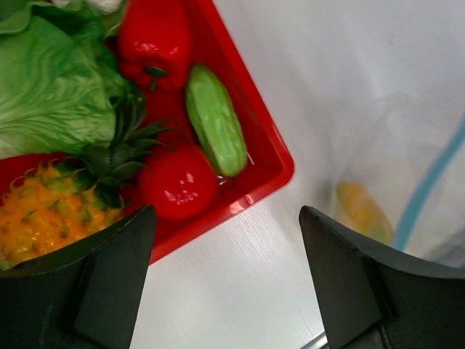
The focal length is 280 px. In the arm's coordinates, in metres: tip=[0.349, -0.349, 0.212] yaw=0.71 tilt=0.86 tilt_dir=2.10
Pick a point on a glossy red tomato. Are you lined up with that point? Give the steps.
Glossy red tomato: at (178, 183)
Going straight down, the gripper lands at: (203, 194)
Error right in the picture ≈ -0.024 m
Error up in the picture ≈ 0.010 m
Picture right, in the arm's axes = (cos(yaw), sin(yaw)) = (cos(0.71), sin(0.71)) = (0.758, 0.652)
Picture up, in the arm's axes = (-sin(yaw), cos(yaw)) = (-0.652, 0.758)
Move = error right × picture right + error up × picture up = -0.024 × (0.758, 0.652) + 0.010 × (-0.652, 0.758) = (-0.025, -0.008) m
Target = tip + move = (0.349, -0.349) + (-0.025, -0.008) = (0.324, -0.357) m
Length of the move = √((-0.025)² + (-0.008)²) = 0.026 m
Lined up (within 0.02 m)? 0.026 ≥ 0.02, so no
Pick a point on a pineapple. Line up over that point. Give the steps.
Pineapple: at (67, 200)
Going straight down, the gripper lands at: (203, 194)
Error right in the picture ≈ -0.112 m
Error up in the picture ≈ -0.003 m
Picture right, in the arm's axes = (cos(yaw), sin(yaw)) = (cos(0.71), sin(0.71)) = (0.758, 0.652)
Picture up, in the arm's axes = (-sin(yaw), cos(yaw)) = (-0.652, 0.758)
Move = error right × picture right + error up × picture up = -0.112 × (0.758, 0.652) + (-0.003) × (-0.652, 0.758) = (-0.083, -0.075) m
Target = tip + move = (0.349, -0.349) + (-0.083, -0.075) = (0.266, -0.424) m
Length of the move = √((-0.083)² + (-0.075)²) = 0.112 m
Lined up before the move (within 0.02 m)? 0.112 ≥ 0.02, so no
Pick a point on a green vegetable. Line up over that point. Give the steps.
Green vegetable: at (211, 109)
Going straight down, the gripper lands at: (203, 194)
Error right in the picture ≈ 0.008 m
Error up in the picture ≈ 0.084 m
Picture right, in the arm's axes = (cos(yaw), sin(yaw)) = (cos(0.71), sin(0.71)) = (0.758, 0.652)
Picture up, in the arm's axes = (-sin(yaw), cos(yaw)) = (-0.652, 0.758)
Move = error right × picture right + error up × picture up = 0.008 × (0.758, 0.652) + 0.084 × (-0.652, 0.758) = (-0.049, 0.069) m
Target = tip + move = (0.349, -0.349) + (-0.049, 0.069) = (0.300, -0.280) m
Length of the move = √((-0.049)² + 0.069²) = 0.085 m
Lined up before the move (within 0.02 m)? 0.085 ≥ 0.02, so no
